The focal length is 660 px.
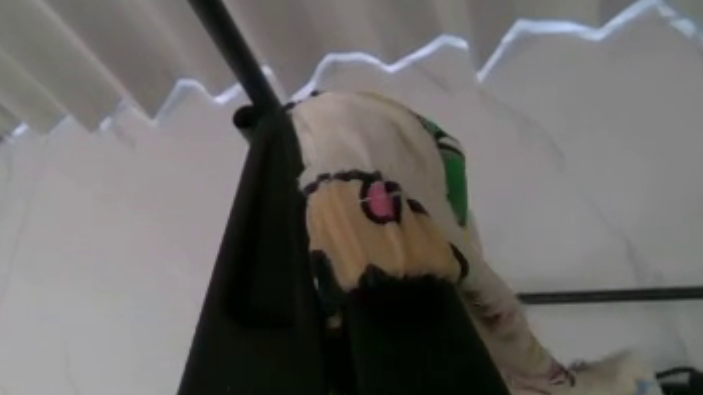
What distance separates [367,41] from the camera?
1.415m

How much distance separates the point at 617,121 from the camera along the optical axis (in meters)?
1.279

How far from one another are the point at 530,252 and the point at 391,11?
535mm

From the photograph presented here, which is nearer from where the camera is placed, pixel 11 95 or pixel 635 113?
pixel 635 113

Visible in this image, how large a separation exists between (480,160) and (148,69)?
0.780 m

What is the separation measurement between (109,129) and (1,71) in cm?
29.4

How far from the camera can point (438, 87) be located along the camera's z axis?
1.406 meters

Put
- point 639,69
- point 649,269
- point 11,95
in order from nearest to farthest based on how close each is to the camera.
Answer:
point 649,269 < point 639,69 < point 11,95

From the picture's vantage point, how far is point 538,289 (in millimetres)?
1176

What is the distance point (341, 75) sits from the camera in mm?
1478

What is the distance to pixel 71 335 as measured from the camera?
134.7 cm

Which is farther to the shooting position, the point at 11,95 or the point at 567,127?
the point at 11,95

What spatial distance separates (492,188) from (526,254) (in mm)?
142

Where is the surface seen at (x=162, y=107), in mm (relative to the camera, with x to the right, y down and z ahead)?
(-468, -220, 1555)

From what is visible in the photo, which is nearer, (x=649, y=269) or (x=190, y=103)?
(x=649, y=269)

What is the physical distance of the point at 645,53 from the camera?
1323mm

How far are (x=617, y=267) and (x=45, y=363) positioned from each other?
1121 mm

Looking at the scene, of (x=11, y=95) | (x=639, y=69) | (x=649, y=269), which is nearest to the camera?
(x=649, y=269)

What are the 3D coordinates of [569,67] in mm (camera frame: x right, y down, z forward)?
(424, -260, 1348)

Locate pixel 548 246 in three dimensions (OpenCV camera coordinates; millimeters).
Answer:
(336, 83, 1207)

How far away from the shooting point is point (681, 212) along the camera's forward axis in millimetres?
1181

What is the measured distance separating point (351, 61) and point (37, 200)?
2.763 feet

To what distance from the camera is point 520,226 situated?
4.044 ft
